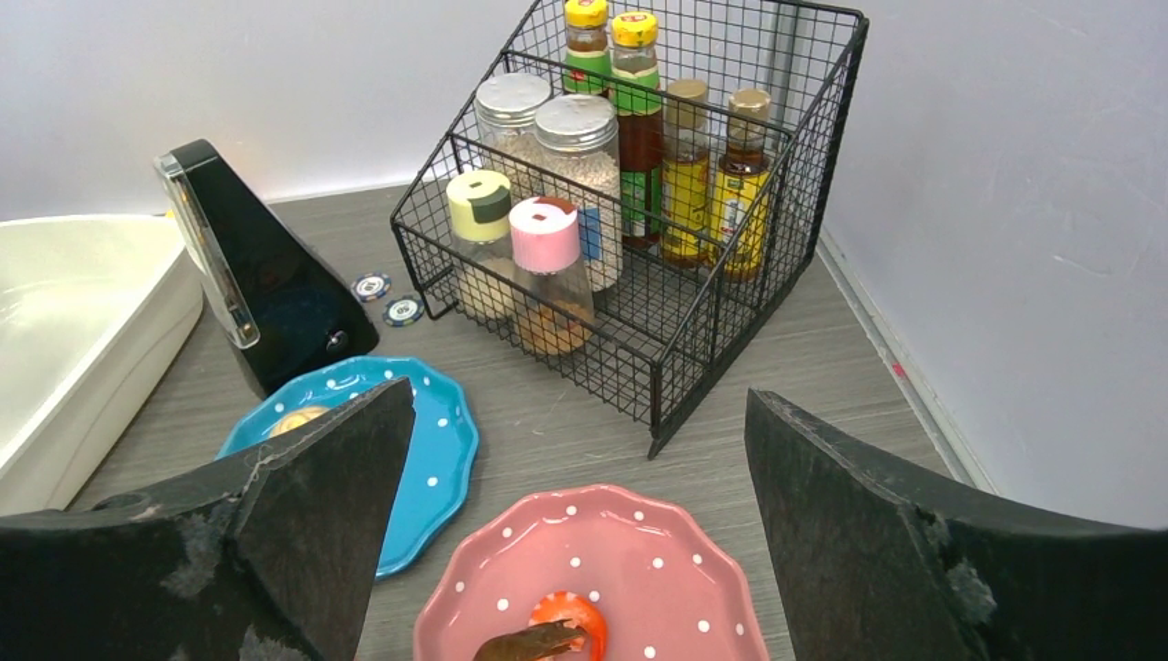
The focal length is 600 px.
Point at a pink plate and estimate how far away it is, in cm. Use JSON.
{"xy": [610, 544], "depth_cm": 38.1}
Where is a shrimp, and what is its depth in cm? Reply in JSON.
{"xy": [561, 606], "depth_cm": 34.4}
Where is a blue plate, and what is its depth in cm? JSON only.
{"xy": [444, 441], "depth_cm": 44.5}
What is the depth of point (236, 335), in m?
0.451
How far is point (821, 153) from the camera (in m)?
0.426
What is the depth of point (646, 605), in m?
0.354
